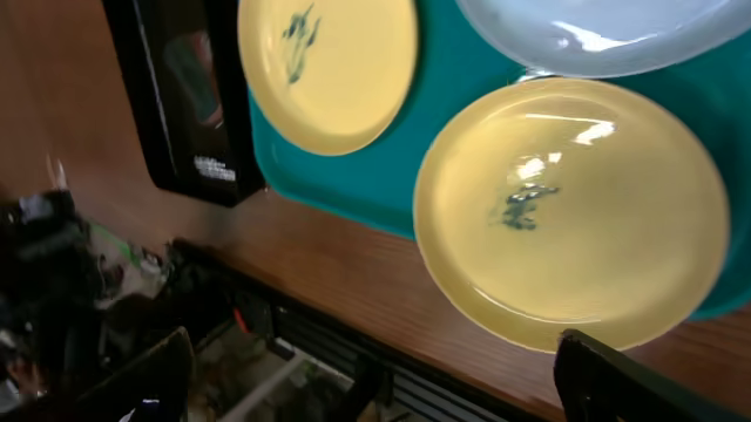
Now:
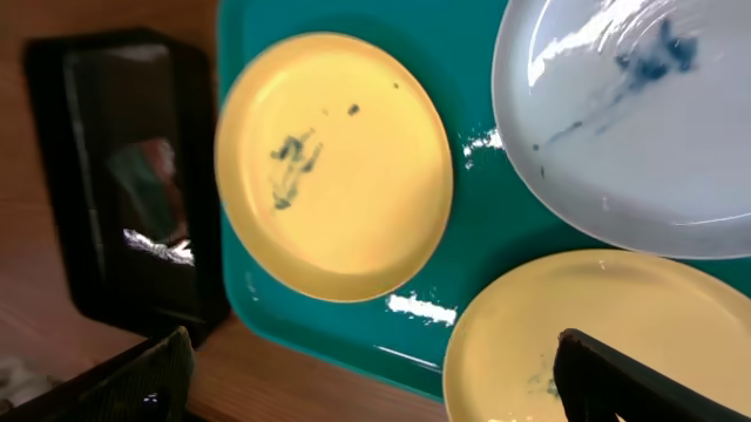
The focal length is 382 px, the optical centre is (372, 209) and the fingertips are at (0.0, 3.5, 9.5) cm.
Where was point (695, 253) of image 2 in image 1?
[620, 71]
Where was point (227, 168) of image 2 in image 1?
[249, 50]
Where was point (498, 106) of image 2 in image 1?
out of view
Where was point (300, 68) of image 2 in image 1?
out of view
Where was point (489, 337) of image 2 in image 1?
[453, 176]
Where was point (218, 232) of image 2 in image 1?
[247, 110]
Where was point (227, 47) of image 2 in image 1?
out of view
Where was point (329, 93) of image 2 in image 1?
out of view
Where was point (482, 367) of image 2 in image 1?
[450, 205]
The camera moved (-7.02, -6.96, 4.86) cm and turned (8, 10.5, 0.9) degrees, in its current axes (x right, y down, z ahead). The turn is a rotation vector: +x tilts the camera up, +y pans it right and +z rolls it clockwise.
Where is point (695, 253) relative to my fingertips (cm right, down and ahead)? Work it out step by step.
Same point in image 1: (620, 71)
Lens distortion: small
Corrected for the turn = (620, 71) rotated by (-8, -10.5, -0.9) degrees = (522, 135)
Disparity in x = 522 - 695 = -173 px
Pixels from centre = 522 - 372 = 150 px
Depth = (focal length * move right - pixels from centre * move ahead) / disparity = (382 * (-7.02) - 150 * 4.86) / (-173) = (-2681.64 - 729) / (-173) = -3410.64 / (-173) = 19.7 cm
Right of the camera: about 16.9 cm
Down from the camera: about 2.3 cm
Offset = (right, down, depth) - fingertips = (16.9, 2.3, 19.7) - (0.0, 3.5, 9.5) = (16.9, -1.2, 10.2) cm
Between the fingers? no
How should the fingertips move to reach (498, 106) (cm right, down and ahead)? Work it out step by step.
Same point in image 1: out of view, so can't triangulate
Depth: about 21.2 cm
Right of the camera = (x - centre x) * depth / focal length = (498 - 372) * 21.2 / 382 = 7.0 cm
Down from the camera = (y - centre y) * depth / focal length = (106 - 209) * 21.2 / 382 = -5.7 cm
Offset = (right, down, depth) - fingertips = (7.0, -5.7, 21.2) - (0.0, 3.5, 9.5) = (7.0, -9.2, 11.7) cm
Between the fingers? no
